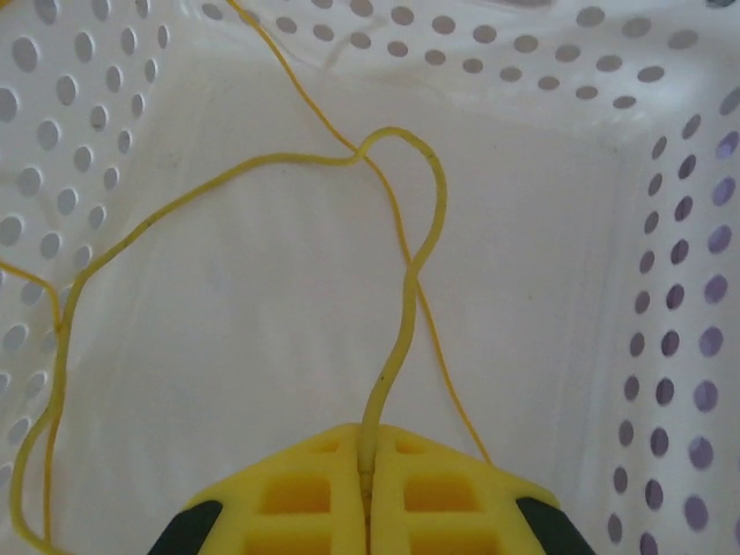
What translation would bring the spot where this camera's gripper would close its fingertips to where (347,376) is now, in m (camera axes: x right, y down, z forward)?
(-0.007, 0.001, 0.076)

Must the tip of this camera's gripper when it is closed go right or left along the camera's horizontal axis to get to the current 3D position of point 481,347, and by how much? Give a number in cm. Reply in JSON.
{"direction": "right", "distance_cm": 4.4}

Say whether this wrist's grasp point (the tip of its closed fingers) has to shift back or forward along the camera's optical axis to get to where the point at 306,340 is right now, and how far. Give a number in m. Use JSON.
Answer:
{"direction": "forward", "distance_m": 0.078}

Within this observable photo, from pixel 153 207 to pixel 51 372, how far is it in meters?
0.069

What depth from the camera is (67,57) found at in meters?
0.130

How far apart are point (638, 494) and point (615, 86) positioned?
13.7 cm

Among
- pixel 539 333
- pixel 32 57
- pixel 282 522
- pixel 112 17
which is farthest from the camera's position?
pixel 539 333

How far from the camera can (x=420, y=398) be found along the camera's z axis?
0.168 meters

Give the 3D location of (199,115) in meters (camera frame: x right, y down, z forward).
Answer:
(-0.066, -0.066, 0.183)

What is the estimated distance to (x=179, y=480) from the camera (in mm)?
161

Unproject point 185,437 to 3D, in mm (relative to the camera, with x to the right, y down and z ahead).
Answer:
(-65, 58, 164)

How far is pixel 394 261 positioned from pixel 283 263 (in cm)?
4.3

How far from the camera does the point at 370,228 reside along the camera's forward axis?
17.9 centimetres

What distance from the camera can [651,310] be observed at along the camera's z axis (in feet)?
0.499

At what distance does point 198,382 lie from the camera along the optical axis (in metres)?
0.168

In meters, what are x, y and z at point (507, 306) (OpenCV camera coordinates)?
(0.055, 0.011, 0.174)

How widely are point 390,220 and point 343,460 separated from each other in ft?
0.389

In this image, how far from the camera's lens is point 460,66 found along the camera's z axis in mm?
173

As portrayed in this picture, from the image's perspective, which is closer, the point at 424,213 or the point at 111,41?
the point at 111,41

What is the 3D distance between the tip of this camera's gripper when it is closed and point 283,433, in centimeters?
8.1

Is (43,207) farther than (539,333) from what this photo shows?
No

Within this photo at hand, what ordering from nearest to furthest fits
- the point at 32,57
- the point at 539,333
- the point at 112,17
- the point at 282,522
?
the point at 282,522
the point at 32,57
the point at 112,17
the point at 539,333

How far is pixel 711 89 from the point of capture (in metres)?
0.146

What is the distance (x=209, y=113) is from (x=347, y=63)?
60mm

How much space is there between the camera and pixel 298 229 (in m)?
0.179

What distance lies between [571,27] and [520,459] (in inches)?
5.84

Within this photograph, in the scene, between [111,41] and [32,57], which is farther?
[111,41]
